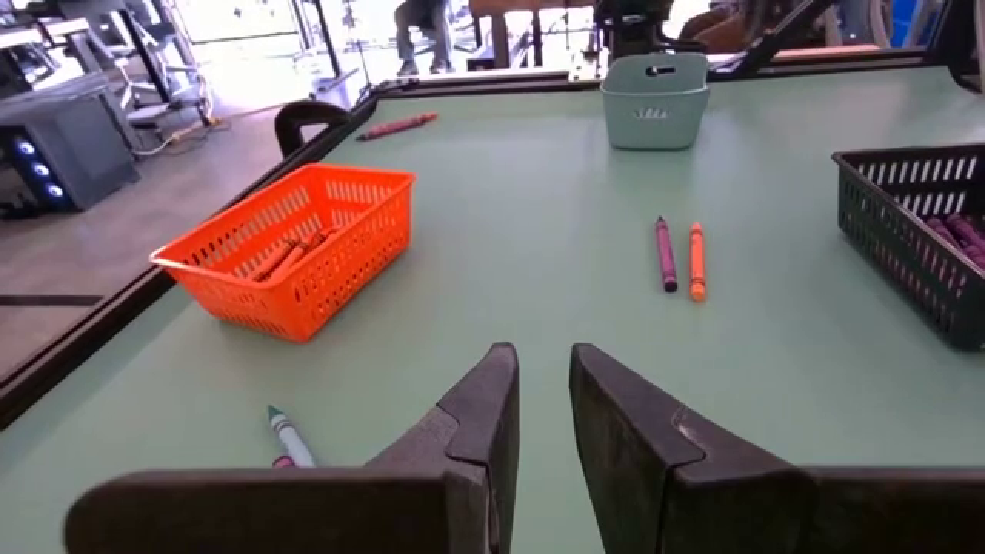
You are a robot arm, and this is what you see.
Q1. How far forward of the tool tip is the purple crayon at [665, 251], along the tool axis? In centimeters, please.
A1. Approx. 25.8 centimeters.

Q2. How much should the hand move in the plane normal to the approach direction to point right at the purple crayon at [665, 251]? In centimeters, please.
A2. Shift 11.3 centimeters to the right and 5.0 centimeters down.

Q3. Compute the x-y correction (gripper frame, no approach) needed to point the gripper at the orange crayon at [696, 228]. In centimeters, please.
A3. To center the orange crayon at [696, 228] on the tool axis, the gripper moves 14.3 centimeters to the right and 3.8 centimeters down.

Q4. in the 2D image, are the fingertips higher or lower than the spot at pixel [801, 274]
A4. In the 2D image, the fingertips appear lower than the spot at pixel [801, 274].

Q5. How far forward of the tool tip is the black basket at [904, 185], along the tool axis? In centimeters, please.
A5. Approx. 25.5 centimeters.

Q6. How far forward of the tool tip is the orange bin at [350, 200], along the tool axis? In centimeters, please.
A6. Approx. 33.8 centimeters.

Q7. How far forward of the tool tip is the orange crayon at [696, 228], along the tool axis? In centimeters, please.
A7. Approx. 28.1 centimeters.

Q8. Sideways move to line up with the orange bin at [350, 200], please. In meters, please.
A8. About 0.141 meters to the left, I think.

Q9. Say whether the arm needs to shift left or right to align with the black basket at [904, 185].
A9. Right for the black basket at [904, 185].

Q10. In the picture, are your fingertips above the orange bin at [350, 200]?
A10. No.

